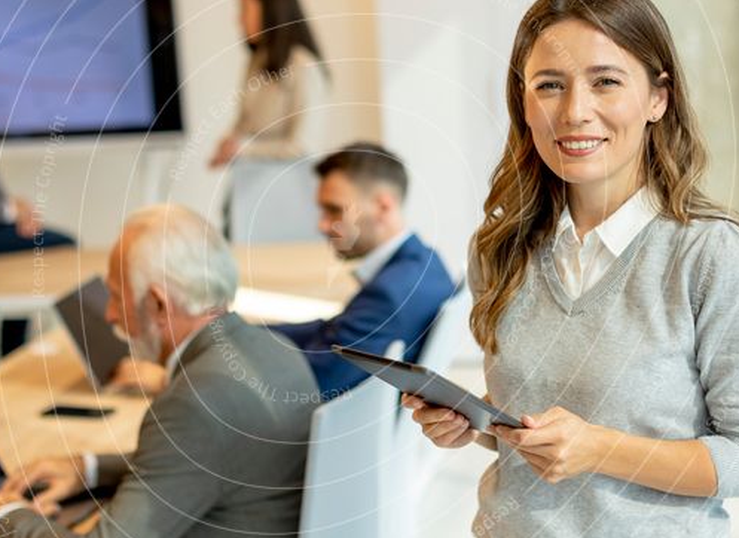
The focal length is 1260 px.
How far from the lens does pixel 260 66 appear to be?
4.66 m

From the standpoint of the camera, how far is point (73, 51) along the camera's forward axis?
5.61 m

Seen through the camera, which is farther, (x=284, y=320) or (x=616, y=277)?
(x=284, y=320)

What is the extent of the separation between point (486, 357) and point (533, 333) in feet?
0.25

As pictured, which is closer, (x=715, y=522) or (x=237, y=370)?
(x=715, y=522)

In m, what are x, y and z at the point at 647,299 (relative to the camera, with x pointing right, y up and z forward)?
(0.26, -0.03, 1.19)

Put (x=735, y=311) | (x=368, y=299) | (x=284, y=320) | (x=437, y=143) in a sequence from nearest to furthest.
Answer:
(x=735, y=311) → (x=368, y=299) → (x=284, y=320) → (x=437, y=143)

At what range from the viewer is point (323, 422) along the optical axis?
5.57 feet

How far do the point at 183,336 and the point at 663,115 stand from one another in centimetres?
89

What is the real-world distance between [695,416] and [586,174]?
0.84 ft

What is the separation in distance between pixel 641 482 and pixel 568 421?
0.10 m

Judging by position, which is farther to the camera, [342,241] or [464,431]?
[342,241]

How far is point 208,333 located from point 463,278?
3.12 ft

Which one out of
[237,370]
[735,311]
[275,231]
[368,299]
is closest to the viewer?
[735,311]

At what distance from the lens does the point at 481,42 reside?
4612 mm

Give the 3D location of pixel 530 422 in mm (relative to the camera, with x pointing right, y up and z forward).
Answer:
(147, -141, 1158)

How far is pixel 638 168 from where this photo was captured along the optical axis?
4.09ft

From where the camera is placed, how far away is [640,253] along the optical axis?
47.3 inches

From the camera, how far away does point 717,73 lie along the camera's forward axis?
3347 mm

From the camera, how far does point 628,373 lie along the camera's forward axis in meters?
1.20

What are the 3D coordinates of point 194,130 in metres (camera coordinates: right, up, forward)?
(-0.81, 0.64, 5.81)

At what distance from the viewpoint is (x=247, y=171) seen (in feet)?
13.4

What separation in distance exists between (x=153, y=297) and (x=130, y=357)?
0.70 meters
